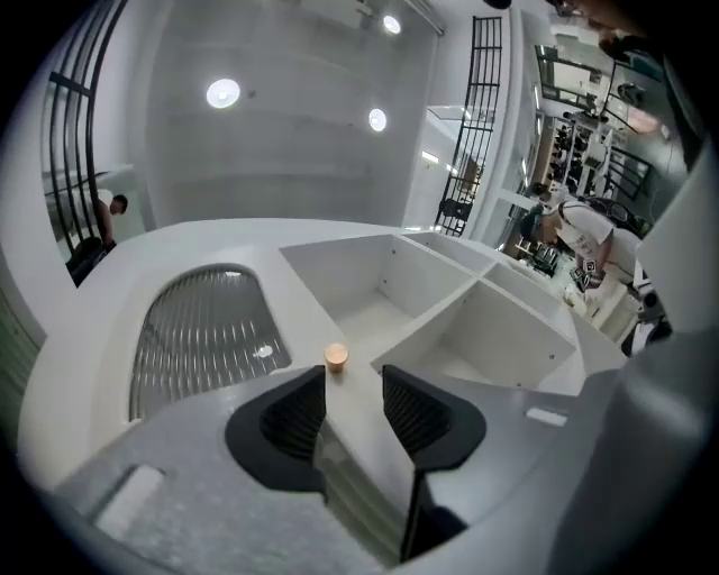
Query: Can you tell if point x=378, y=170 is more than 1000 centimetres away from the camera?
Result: no
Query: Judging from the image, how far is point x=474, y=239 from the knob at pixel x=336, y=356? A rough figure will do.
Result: 477 centimetres
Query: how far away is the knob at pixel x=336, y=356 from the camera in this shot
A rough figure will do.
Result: 13 centimetres
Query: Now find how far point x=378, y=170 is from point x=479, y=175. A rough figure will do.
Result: 285 centimetres
